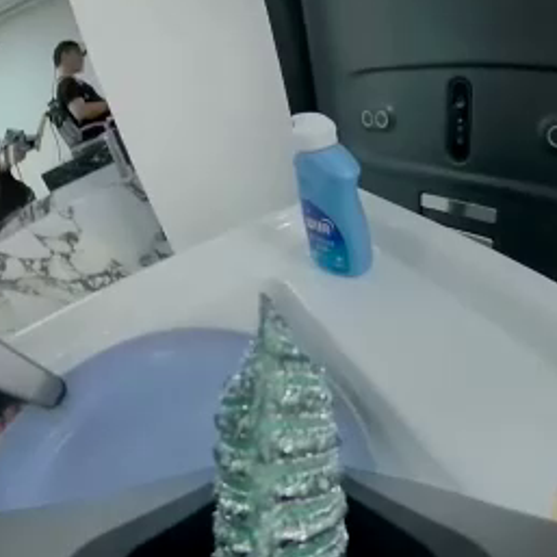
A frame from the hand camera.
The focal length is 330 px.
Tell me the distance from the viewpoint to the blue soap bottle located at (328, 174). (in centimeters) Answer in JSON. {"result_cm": 19.7}
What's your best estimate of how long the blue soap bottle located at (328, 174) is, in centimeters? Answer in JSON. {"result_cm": 11.2}
